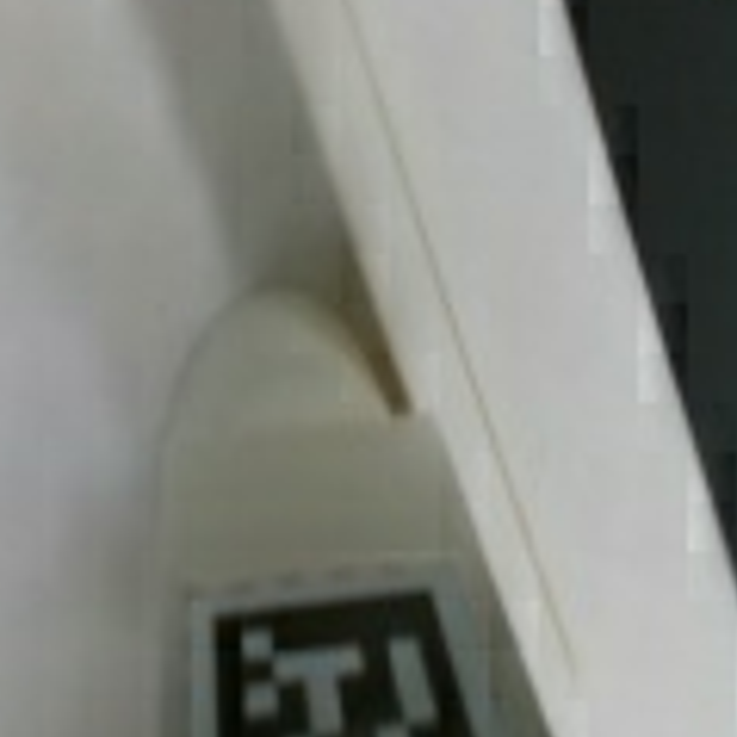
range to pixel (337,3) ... 105 millimeters
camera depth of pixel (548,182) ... 112 millimeters
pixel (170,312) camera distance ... 131 millimeters
